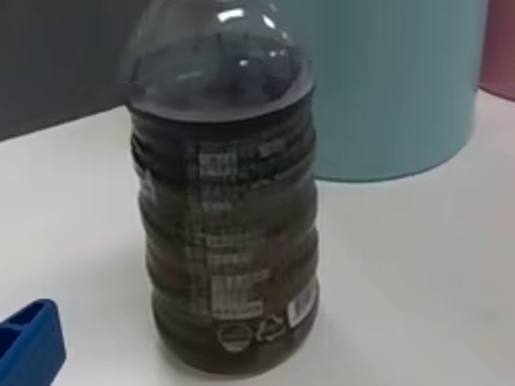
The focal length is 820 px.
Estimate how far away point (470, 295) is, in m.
0.367
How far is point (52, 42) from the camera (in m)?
2.565
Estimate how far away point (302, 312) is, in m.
0.326
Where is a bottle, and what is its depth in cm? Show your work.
Location: (223, 140)
Edge pixels: (134, 144), (313, 121)
Size in the image = √((313 - 134)² + (144 - 121)²) = 180 px
Physical size ≈ 6.3 cm
Distance from the camera = focal length × physical size / size in the image = 820 × 6.3 / 180 = 28.7 cm
